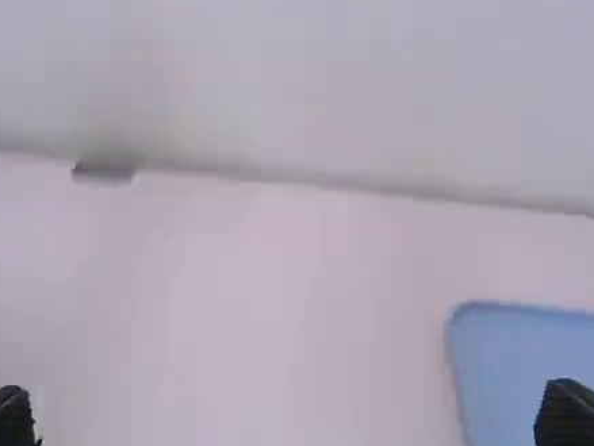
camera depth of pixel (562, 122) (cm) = 55.6
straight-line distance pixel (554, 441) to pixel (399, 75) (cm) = 48.4
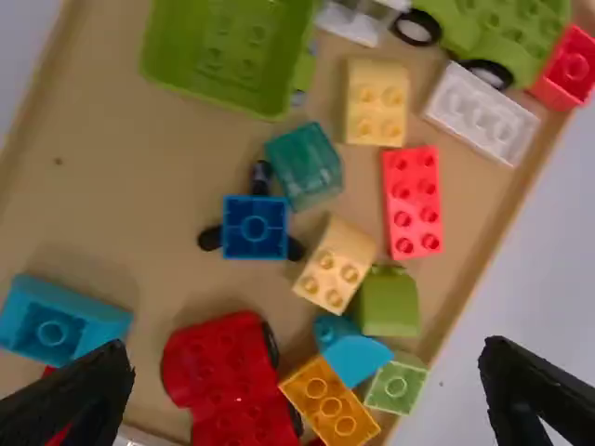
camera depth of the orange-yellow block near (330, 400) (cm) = 21.4
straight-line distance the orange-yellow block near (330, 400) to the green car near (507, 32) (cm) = 22.4
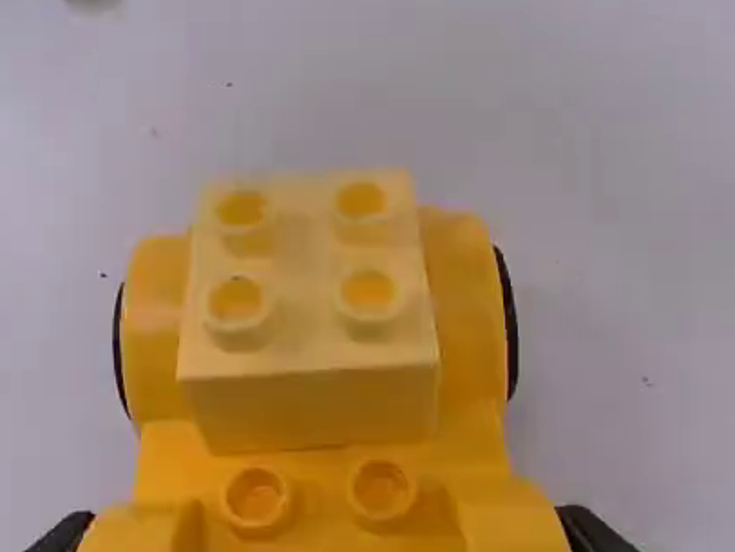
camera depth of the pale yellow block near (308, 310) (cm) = 7.9
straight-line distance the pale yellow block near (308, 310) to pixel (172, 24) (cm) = 16.9
